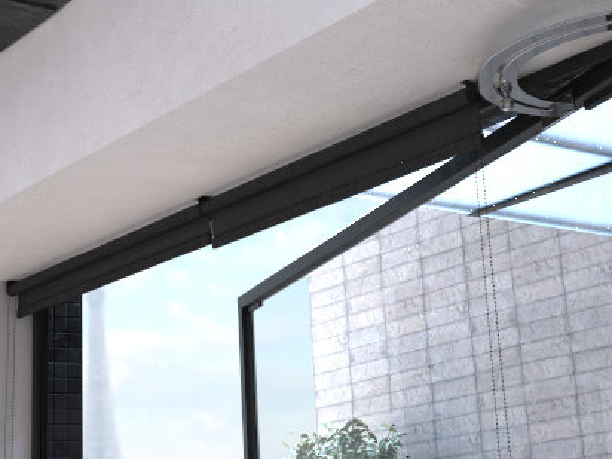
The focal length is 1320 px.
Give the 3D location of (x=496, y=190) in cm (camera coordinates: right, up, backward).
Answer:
(45, 9, -305)

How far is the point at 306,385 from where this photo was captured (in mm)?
4144

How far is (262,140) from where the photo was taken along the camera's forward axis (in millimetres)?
3057

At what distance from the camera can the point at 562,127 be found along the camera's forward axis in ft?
9.15

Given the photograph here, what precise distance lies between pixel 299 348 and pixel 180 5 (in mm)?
1641

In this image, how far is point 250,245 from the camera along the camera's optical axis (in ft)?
144

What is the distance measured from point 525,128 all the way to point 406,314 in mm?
773

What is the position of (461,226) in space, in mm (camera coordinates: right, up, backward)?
(380, 7, -3212)

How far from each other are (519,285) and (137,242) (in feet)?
4.09

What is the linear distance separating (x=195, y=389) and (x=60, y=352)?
38.7 metres

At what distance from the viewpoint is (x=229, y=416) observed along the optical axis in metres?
42.7

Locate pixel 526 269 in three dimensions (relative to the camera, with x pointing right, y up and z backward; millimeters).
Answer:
(491, -89, -2917)

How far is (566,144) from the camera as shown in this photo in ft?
9.09

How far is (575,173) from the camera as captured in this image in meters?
2.74

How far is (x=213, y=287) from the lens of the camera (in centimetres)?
4364

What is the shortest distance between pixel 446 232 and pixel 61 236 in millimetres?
1174

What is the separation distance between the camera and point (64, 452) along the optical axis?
14.3 ft
